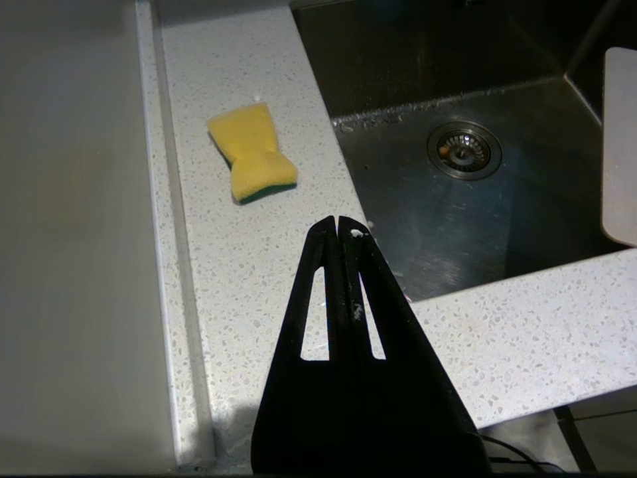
Operator: how far is it the surface at (311, 113) to the surface at (632, 192)
[centimeters] A rough figure will do. Return JSON.
Robot: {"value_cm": 30}
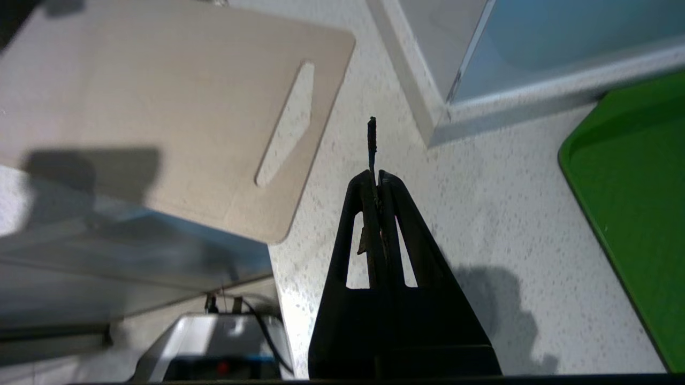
Operator: how far is it the surface at (292, 19) to the surface at (99, 131)
[centimeters] A rough figure will do. Return JSON.
Robot: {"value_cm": 23}
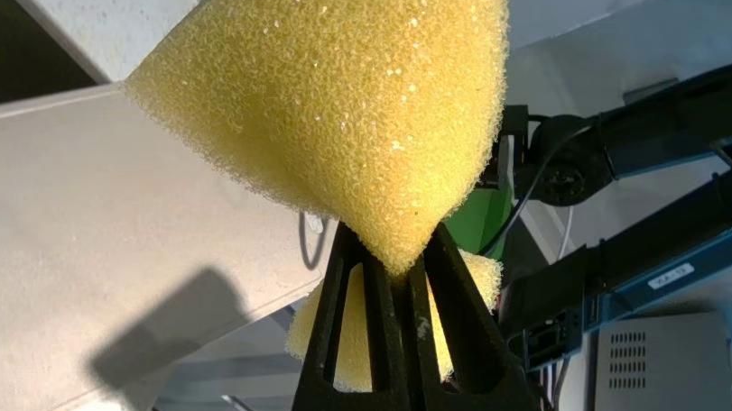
Operator: how far is it the surface at (439, 205) to the surface at (715, 111)
[centimeters] A rough figure will do. Return JSON.
Robot: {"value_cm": 46}
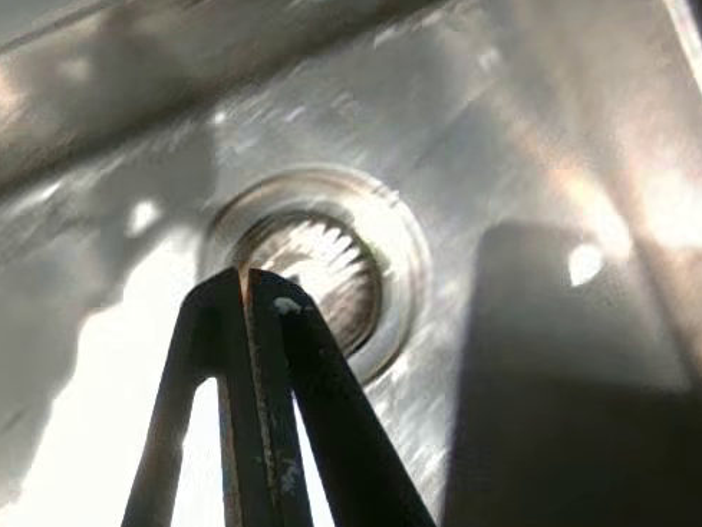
Operator: how far is it the surface at (488, 329) to the surface at (98, 404)
[centimeters] A rough figure will do. Return JSON.
Robot: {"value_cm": 21}
